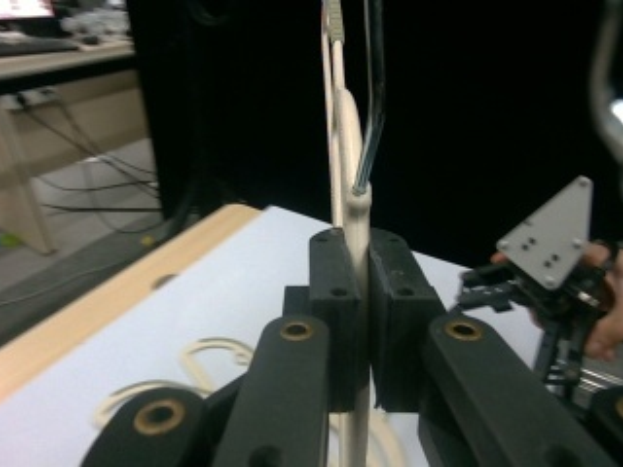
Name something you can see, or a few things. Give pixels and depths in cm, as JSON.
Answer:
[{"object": "thin cream bar", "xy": [355, 209], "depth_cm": 10.7}]

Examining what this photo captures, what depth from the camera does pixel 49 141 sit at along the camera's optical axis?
1606 millimetres

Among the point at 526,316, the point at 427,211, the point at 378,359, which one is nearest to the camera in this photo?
the point at 378,359

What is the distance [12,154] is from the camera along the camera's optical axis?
1510 millimetres

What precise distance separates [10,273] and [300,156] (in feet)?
4.189

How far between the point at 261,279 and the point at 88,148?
4.795ft

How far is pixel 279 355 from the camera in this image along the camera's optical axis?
2.56 inches

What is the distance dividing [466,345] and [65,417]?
486 mm

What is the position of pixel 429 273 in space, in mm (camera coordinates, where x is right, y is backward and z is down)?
(178, -637, 60)

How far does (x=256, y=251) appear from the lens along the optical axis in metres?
0.675

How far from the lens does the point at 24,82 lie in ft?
3.423

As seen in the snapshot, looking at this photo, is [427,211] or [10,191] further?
[10,191]

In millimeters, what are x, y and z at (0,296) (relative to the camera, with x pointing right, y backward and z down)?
(-1148, -1571, 234)

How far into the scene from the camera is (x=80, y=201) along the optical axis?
2157mm

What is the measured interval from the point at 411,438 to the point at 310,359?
16.14 inches

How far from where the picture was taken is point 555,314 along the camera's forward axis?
33.0cm

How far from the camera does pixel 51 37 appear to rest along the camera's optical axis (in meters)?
1.699

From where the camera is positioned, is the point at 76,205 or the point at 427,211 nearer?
the point at 427,211
